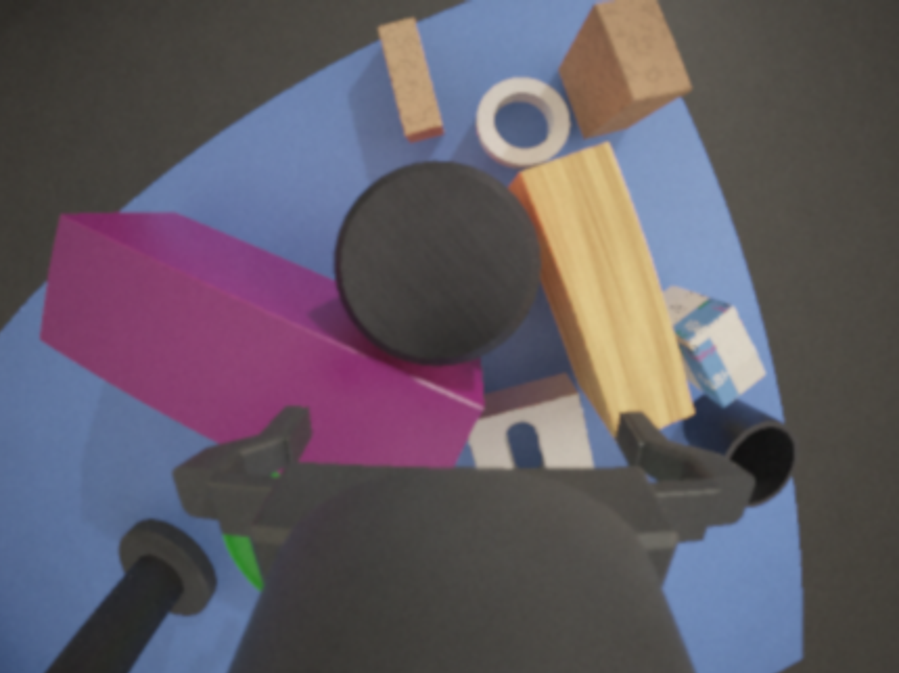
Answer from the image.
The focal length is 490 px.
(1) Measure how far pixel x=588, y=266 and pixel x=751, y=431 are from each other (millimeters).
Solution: 131 mm.
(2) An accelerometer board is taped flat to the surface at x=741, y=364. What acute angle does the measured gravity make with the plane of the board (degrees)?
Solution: 90°.
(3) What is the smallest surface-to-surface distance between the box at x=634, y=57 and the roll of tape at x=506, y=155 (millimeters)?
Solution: 8 mm.
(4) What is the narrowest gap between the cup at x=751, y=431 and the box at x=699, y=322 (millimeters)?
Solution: 26 mm.
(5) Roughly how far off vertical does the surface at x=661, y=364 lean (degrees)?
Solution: 90°.
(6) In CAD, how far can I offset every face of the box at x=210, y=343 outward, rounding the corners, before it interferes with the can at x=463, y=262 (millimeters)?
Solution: 4 mm.
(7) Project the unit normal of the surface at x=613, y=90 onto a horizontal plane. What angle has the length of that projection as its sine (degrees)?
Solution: 90°.
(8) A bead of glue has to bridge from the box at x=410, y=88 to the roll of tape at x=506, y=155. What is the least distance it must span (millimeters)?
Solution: 18 mm.
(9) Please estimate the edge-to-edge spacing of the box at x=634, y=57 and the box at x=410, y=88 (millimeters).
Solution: 71 mm.
